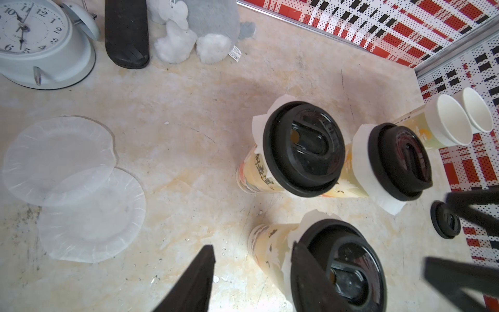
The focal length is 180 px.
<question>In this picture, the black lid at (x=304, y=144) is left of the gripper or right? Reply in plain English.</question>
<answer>The black lid at (x=304, y=144)? right.</answer>
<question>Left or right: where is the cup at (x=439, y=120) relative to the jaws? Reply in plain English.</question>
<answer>Looks like right.</answer>
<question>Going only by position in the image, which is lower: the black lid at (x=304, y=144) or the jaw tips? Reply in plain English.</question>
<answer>In the image, the jaw tips appear lower than the black lid at (x=304, y=144).</answer>
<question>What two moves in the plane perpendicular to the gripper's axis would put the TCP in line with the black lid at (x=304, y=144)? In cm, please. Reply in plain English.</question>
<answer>You'd move 4.7 centimetres to the right and 2.3 centimetres up.</answer>
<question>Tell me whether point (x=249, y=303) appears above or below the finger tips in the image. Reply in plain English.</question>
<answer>In the image, point (x=249, y=303) is below the finger tips.</answer>
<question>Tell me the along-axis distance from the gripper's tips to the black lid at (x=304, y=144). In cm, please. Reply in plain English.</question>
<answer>8.4 centimetres.</answer>
